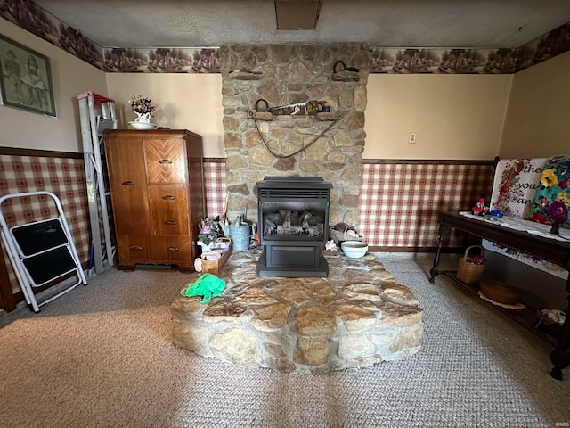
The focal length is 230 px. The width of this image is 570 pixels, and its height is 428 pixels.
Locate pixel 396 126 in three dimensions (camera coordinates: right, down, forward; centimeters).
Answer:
(129, -101, 270)

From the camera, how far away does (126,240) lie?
2508 millimetres

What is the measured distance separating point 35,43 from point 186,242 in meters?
2.06

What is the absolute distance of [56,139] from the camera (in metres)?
2.14

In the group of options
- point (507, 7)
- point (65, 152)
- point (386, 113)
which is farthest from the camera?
point (386, 113)

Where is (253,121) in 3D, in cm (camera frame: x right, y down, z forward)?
(-34, -100, 254)

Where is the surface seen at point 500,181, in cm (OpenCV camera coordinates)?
(203, -31, 221)

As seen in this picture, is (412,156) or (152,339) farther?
(412,156)

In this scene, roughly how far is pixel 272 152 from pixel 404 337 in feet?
6.68

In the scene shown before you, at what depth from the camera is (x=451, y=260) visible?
2.90 meters

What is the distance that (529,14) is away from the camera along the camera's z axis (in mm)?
1932

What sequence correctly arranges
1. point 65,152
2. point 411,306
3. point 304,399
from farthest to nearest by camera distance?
1. point 65,152
2. point 411,306
3. point 304,399

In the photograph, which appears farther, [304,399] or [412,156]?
[412,156]

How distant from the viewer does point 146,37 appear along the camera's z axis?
236 centimetres

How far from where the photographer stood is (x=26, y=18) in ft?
6.06

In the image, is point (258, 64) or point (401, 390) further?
point (258, 64)

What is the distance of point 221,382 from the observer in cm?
129

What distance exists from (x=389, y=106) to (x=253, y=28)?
164 centimetres

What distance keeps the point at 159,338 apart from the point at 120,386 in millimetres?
358

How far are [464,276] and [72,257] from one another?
3653 mm

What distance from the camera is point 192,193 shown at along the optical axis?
249 centimetres

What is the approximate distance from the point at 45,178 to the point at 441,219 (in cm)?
364

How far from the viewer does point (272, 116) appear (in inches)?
98.5
